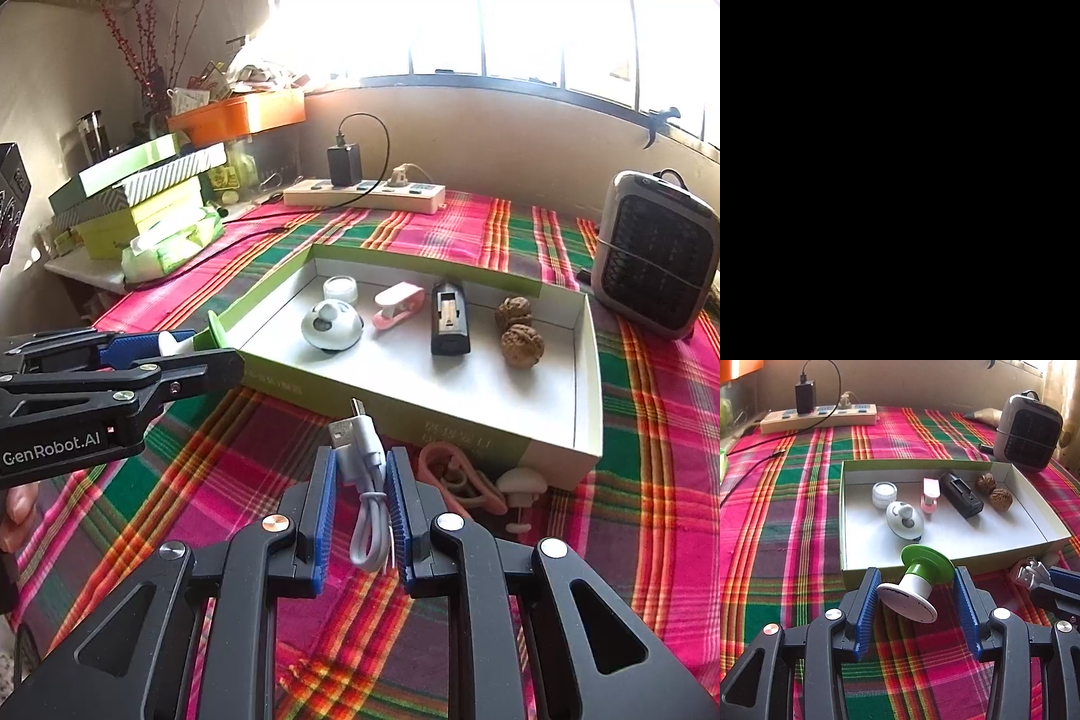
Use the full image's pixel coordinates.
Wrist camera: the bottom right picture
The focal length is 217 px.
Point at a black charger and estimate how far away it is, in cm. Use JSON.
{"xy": [961, 500], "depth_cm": 24.1}
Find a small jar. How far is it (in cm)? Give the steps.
Pixel: (884, 494)
Opposite edges: (884, 481), (884, 510)
Size in the image = 510 - 481 = 29 px
Physical size ≈ 3.2 cm
Depth = focal length * physical size / size in the image = 217 * 3.2 / 29 = 23.9 cm
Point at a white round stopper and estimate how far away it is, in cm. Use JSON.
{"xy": [905, 520], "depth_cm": 20.0}
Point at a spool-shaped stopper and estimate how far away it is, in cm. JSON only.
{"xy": [916, 584], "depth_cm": 10.3}
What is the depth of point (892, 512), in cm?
20.2
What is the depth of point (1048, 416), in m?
0.285
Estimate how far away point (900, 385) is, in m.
0.530
